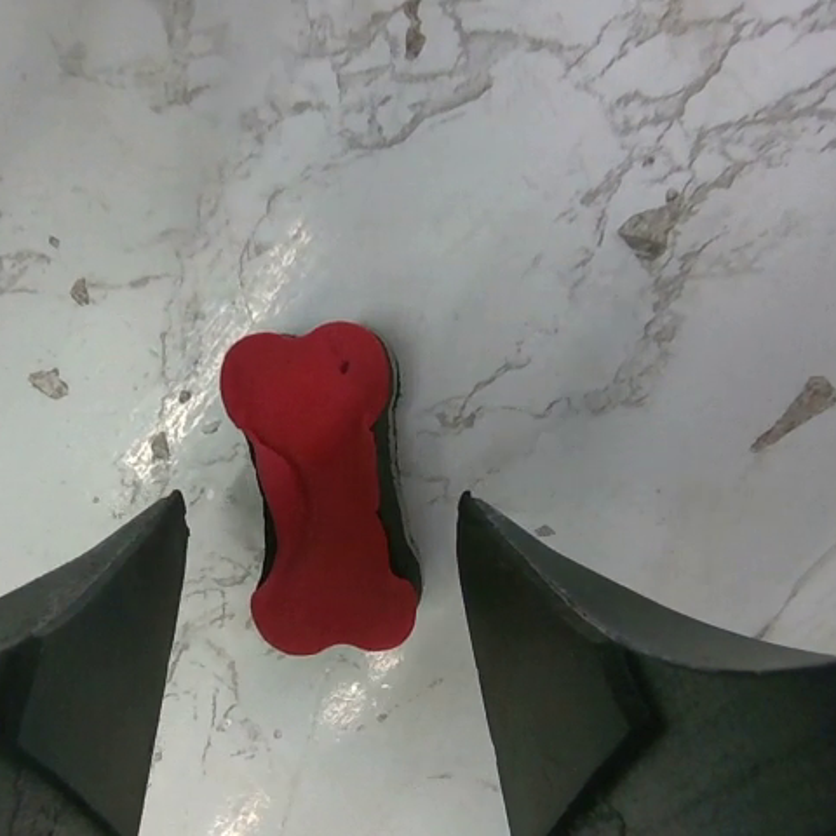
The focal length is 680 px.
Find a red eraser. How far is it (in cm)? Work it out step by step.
Pixel: (310, 399)
Edge pixels: (303, 337), (339, 643)
Span in pixels = √((339 − 303)² + (643 − 337)²) = 308 px
Physical span ≈ 7.0 cm
Distance = focal length × physical span / span in pixels = 680 × 7.0 / 308 = 15.5 cm
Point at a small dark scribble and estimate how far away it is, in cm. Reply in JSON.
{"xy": [817, 396], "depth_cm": 14.6}
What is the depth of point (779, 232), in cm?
14.3
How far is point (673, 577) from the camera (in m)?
0.156
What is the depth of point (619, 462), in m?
0.155
